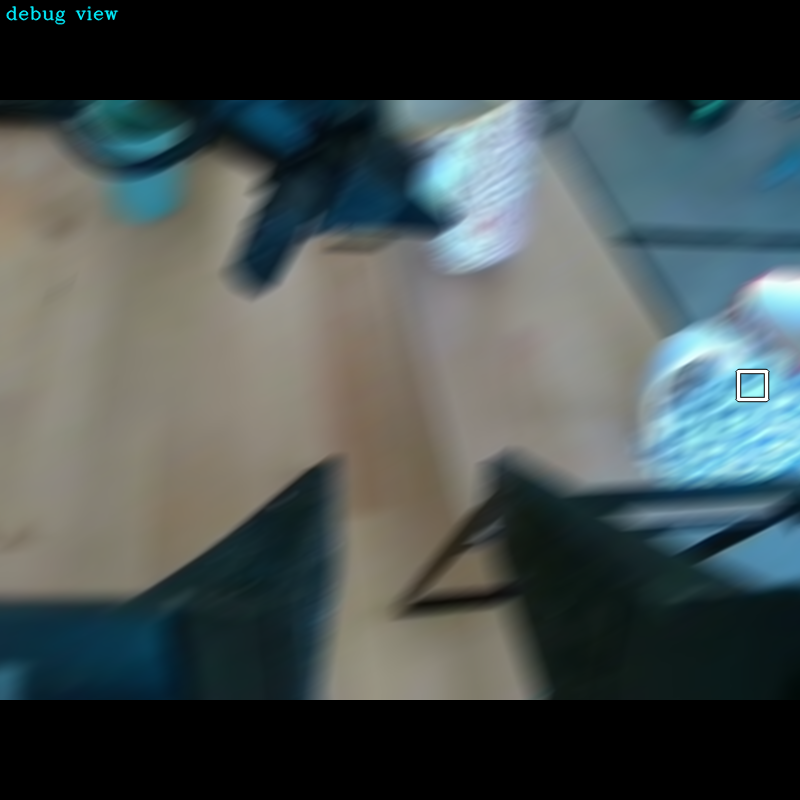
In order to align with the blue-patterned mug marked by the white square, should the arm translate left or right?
Right.
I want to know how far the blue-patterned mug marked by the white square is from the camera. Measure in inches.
10 inches.
